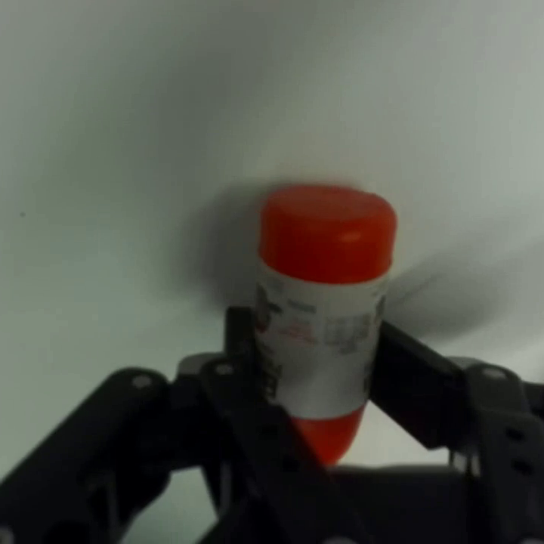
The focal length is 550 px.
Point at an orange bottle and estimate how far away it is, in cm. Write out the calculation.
Position in the image: (323, 332)
Edges: (253, 316), (378, 331)
Span in pixels = √((378 - 253)² + (331 - 316)²) = 126 px
Real span ≈ 3.2 cm
Depth = focal length · real span / span in pixels = 550 · 3.2 / 126 = 14.0 cm
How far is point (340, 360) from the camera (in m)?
0.139
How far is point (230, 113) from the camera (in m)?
0.146
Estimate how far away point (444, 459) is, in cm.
10.6
